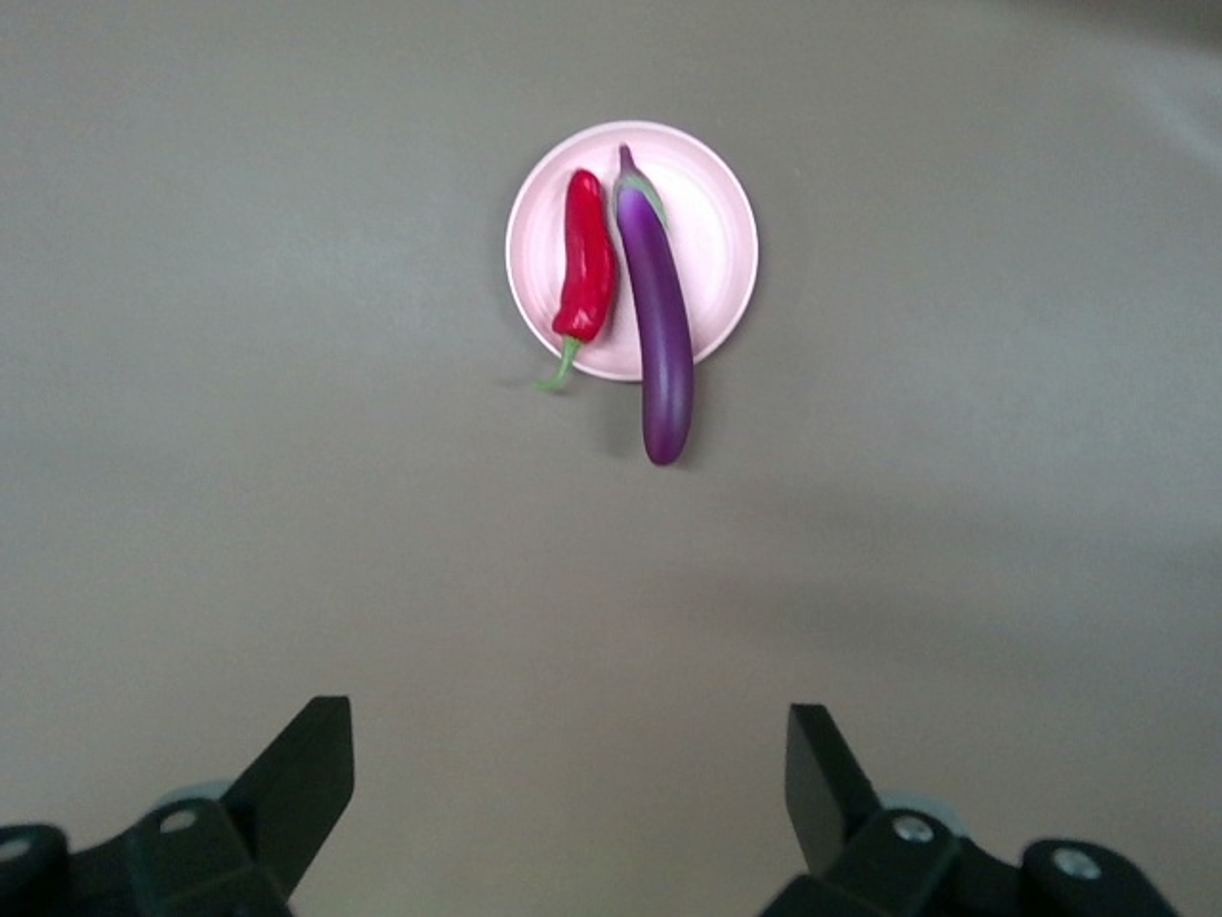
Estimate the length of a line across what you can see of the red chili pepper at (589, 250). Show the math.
Actual size ≈ 14.1 cm
Edge pixels: (572, 363), (600, 184)
Apparent size = sqrt((600 - 572)^2 + (363 - 184)^2) = 181 px
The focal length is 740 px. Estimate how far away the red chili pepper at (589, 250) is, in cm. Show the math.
Distance = focal length * actual size / apparent size = 740 * 14.1 / 181 = 57.6 cm
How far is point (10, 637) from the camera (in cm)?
65.7
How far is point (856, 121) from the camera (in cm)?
58.9
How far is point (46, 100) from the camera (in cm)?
59.9
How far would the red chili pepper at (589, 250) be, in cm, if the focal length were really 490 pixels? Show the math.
Distance = focal length * actual size / apparent size = 490 * 14.1 / 181 = 38.2 cm
